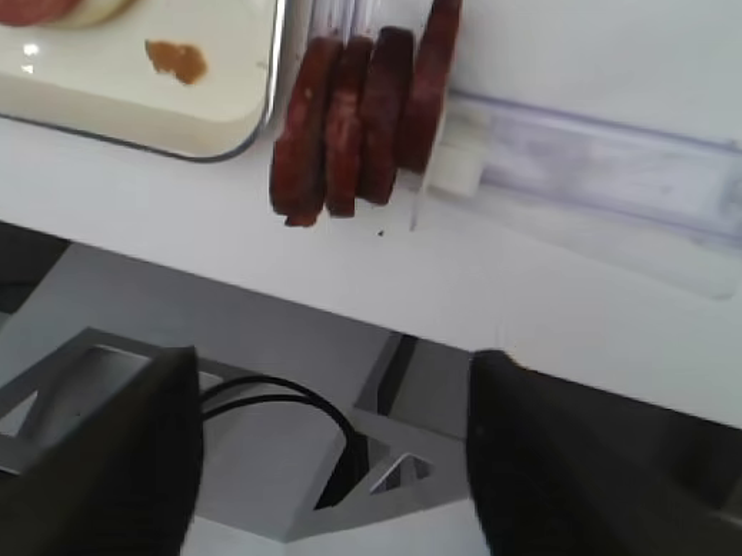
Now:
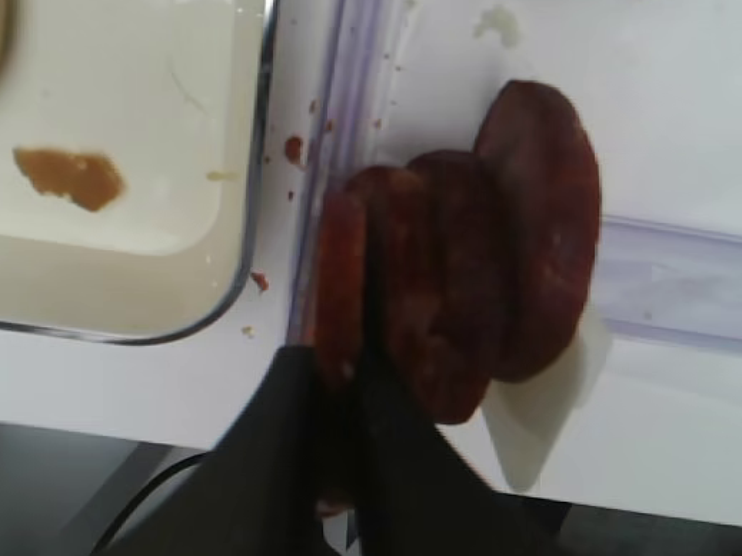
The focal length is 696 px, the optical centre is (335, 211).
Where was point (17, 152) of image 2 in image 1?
[147, 42]
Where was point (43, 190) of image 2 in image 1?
[158, 68]
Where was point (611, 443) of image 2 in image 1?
[544, 309]
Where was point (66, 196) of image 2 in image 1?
[171, 72]
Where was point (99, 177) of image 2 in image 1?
[191, 61]
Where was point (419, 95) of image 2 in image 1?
[393, 11]
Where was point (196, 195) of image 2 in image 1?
[250, 78]
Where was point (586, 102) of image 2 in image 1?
[503, 18]
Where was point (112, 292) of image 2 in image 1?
[191, 136]
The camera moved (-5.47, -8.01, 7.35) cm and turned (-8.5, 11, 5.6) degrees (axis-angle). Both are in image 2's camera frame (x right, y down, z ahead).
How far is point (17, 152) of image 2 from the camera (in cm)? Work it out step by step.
Match in image 1: (147, 42)
Lens distortion: small
With the camera's turn undone = (147, 42) rotated by (8.5, -11, -5.6) degrees = (-44, -62)
Shift in y = -62 - 152 = -214 px
Pixels from centre = -62 - 211 = -273 px
Depth = (focal length * move down - pixels from centre * move ahead) / shift = (696 * (-8.01) - (-273) * 7.35) / (-214) = (-5574.96 - (-2006.55)) / (-214) = -3568.41 / (-214) = 16.7 cm
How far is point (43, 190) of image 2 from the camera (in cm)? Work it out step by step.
Match in image 1: (158, 68)
Lens distortion: small
With the camera's turn undone = (158, 68) rotated by (8.5, -11, -5.6) degrees = (-26, -32)
Shift in y = -32 - 190 = -222 px
Pixels from centre = -32 - 211 = -243 px
Depth = (focal length * move down - pixels from centre * move ahead) / shift = (696 * (-8.01) - (-243) * 7.35) / (-222) = (-5574.96 - (-1786.05)) / (-222) = -3788.91 / (-222) = 17.1 cm
